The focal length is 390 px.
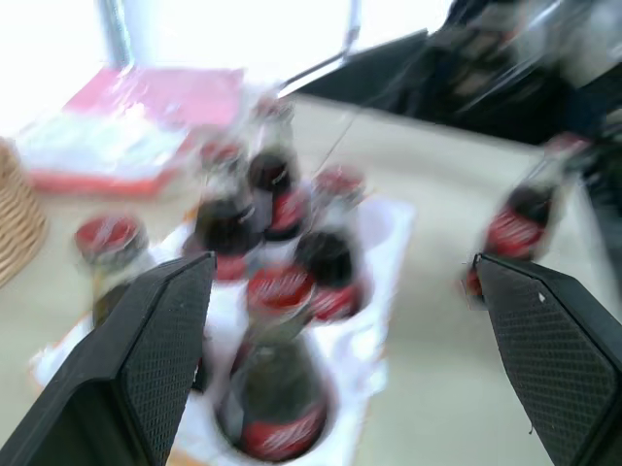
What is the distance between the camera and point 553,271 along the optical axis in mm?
80

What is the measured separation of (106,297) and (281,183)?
17.3cm

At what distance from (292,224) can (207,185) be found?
11.3cm

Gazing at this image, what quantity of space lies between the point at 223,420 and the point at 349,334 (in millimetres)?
94

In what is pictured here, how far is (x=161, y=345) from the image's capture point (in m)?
0.069

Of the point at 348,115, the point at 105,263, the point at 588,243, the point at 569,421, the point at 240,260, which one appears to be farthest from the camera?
the point at 348,115

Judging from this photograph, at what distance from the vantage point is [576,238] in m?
0.500

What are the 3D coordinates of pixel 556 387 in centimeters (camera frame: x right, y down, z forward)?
(4.5, 2.8, 7.0)

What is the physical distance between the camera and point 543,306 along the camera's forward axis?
0.074 meters

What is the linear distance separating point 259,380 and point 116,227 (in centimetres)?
10.0

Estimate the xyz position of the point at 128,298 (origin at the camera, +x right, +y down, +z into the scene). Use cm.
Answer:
(-3.3, 1.2, 7.1)

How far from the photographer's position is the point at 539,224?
334mm

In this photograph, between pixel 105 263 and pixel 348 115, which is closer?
pixel 105 263

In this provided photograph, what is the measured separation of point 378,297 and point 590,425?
0.213 metres

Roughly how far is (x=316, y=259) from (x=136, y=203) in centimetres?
30.9

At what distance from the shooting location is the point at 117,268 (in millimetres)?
184

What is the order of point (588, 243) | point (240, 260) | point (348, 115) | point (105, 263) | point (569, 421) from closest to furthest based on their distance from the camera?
point (569, 421), point (105, 263), point (240, 260), point (588, 243), point (348, 115)

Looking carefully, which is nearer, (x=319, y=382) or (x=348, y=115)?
(x=319, y=382)

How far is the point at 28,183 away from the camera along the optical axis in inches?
15.48

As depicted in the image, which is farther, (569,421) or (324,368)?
(324,368)

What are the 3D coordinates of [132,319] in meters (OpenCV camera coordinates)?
(-0.030, 0.014, 0.065)

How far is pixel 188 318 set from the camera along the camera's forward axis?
0.267 feet

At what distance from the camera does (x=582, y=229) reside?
1.697 ft
